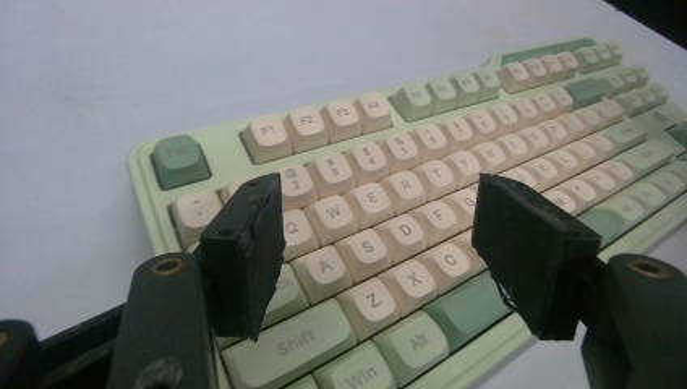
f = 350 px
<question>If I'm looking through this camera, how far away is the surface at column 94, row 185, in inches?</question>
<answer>6.5 in</answer>
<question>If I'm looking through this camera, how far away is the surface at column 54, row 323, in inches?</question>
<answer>5.1 in</answer>
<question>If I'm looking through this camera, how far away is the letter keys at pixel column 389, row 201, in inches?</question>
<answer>6.0 in</answer>
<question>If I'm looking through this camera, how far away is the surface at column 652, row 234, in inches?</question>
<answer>7.2 in</answer>
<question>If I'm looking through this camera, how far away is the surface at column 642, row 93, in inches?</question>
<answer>9.9 in</answer>
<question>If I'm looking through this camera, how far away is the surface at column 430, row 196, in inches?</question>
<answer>6.3 in</answer>
